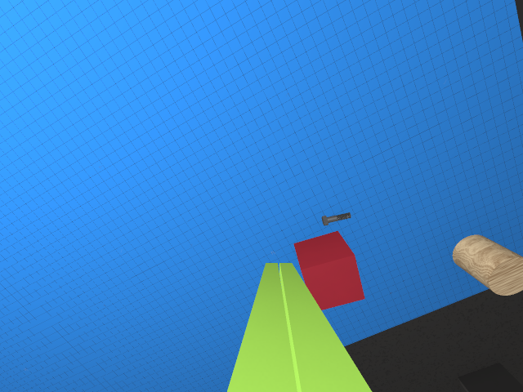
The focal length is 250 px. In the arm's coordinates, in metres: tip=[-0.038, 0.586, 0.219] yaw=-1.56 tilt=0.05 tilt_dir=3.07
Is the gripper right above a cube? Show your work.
Cube: at (329, 270)
Where the gripper would land: (269, 195)
Gap right in the picture ≈ 0.051 m
Gap up in the picture ≈ -0.054 m
Picture right, in the arm's axes = (cos(yaw), sin(yaw)) = (cos(-1.56), sin(-1.56)) = (0.011, -1.000)
Picture up, in the arm's axes = (-sin(yaw), cos(yaw)) = (1.000, 0.011)
Move = gap right * picture right + gap up * picture up = 0.051 * (0.011, -1.000) + (-0.054) * (1.000, 0.011) = (-0.053, -0.052) m
Goal = tip + move = (-0.038, 0.586) + (-0.053, -0.052) = (-0.091, 0.534) m
Length of the move = sqrt((-0.053)^2 + (-0.052)^2) = 0.074 m
Lined up (within 0.02 m)? 0.074 >= 0.02, so no
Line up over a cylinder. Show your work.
Cylinder: at (490, 264)
Where the gripper would land: (269, 195)
Gap right in the picture ≈ 0.198 m
Gap up in the picture ≈ -0.053 m
Picture right, in the arm's axes = (cos(yaw), sin(yaw)) = (cos(-1.56), sin(-1.56)) = (0.011, -1.000)
Picture up, in the arm's axes = (-sin(yaw), cos(yaw)) = (1.000, 0.011)
Move = gap right * picture right + gap up * picture up = 0.198 * (0.011, -1.000) + (-0.053) * (1.000, 0.011) = (-0.051, -0.199) m
Goal = tip + move = (-0.038, 0.586) + (-0.051, -0.199) = (-0.089, 0.387) m
Length of the move = sqrt((-0.051)^2 + (-0.199)^2) = 0.205 m
Already lined up (within 0.02 m)? 0.205 >= 0.02, so no
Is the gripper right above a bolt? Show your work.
Bolt: at (335, 218)
Where the gripper would land: (269, 195)
Gap right in the picture ≈ 0.065 m
Gap up in the picture ≈ -0.022 m
Picture right, in the arm's axes = (cos(yaw), sin(yaw)) = (cos(-1.56), sin(-1.56)) = (0.011, -1.000)
Picture up, in the arm's axes = (-sin(yaw), cos(yaw)) = (1.000, 0.011)
Move = gap right * picture right + gap up * picture up = 0.065 * (0.011, -1.000) + (-0.022) * (1.000, 0.011) = (-0.021, -0.065) m
Goal = tip + move = (-0.038, 0.586) + (-0.021, -0.065) = (-0.059, 0.521) m
Length of the move = sqrt((-0.021)^2 + (-0.065)^2) = 0.068 m
Lined up (within 0.02 m)? 0.068 >= 0.02, so no
